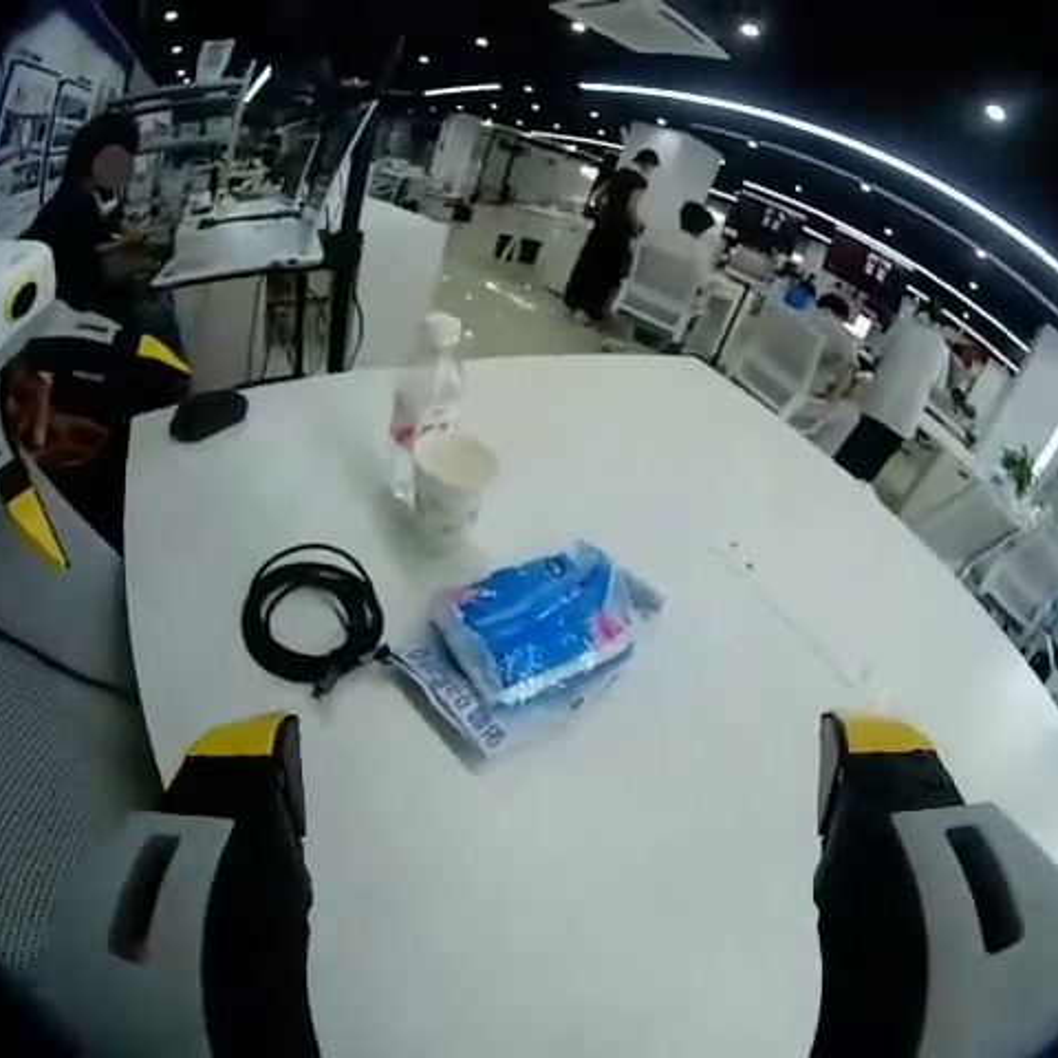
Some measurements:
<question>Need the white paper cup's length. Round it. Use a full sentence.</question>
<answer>Lengthwise, the white paper cup comes in at around 9 centimeters.</answer>
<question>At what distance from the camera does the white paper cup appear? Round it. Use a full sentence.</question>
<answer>Looking through the camera, the white paper cup is about 36 centimeters away.</answer>
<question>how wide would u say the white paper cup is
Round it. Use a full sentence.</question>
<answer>To grasp the white paper cup, the gripper must open about 6 centimeters.</answer>
